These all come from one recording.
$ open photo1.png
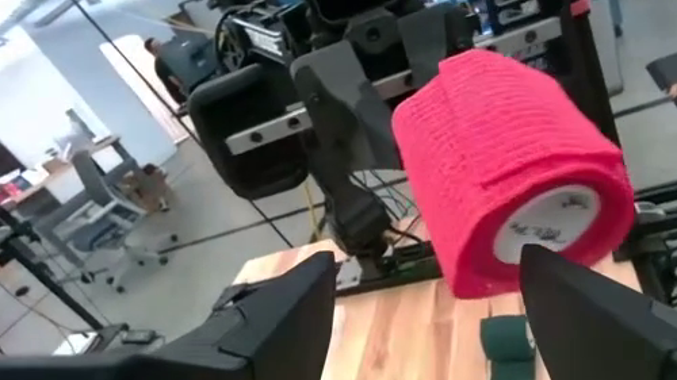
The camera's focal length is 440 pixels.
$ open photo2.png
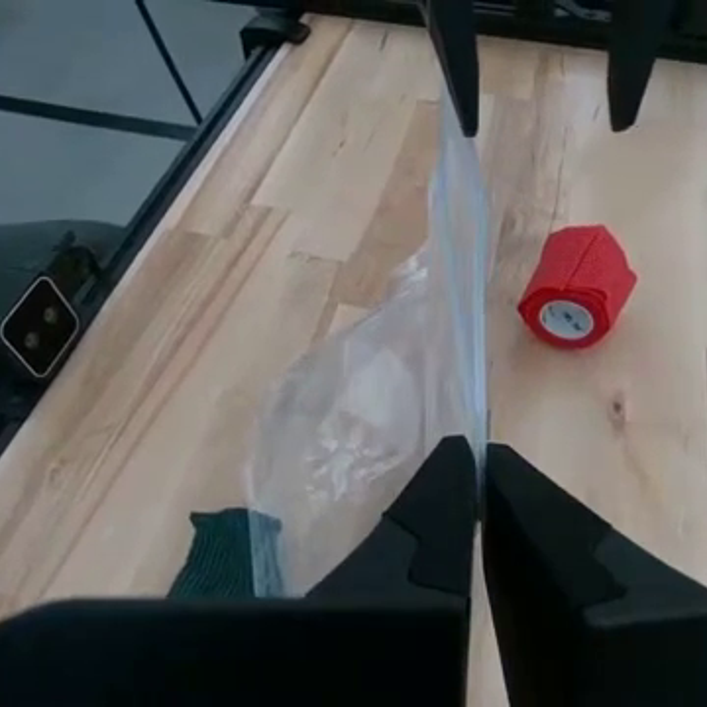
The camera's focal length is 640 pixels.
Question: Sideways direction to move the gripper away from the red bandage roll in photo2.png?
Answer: Left

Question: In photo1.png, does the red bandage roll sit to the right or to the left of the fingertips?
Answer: Right

